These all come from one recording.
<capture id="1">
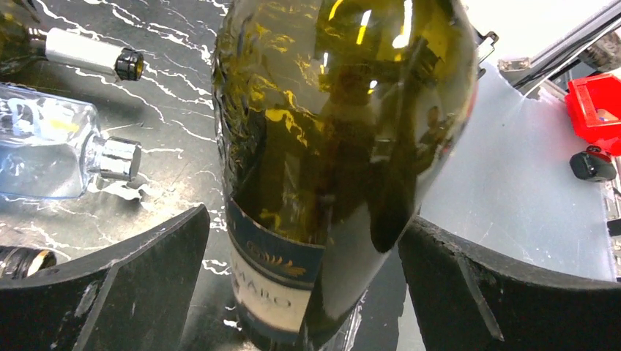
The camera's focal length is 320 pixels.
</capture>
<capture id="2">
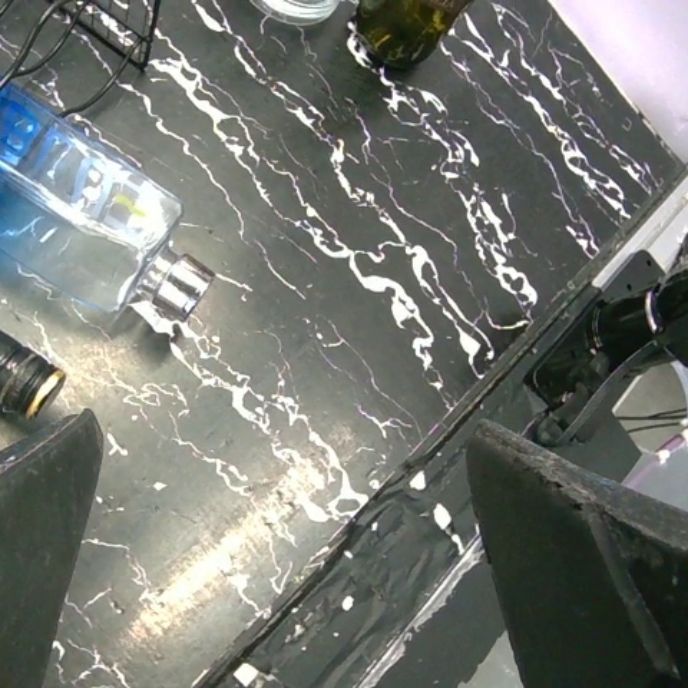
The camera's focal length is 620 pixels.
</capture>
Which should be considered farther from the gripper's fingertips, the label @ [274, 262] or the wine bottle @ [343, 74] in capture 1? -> wine bottle
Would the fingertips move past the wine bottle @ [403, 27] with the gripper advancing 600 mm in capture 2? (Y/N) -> Y
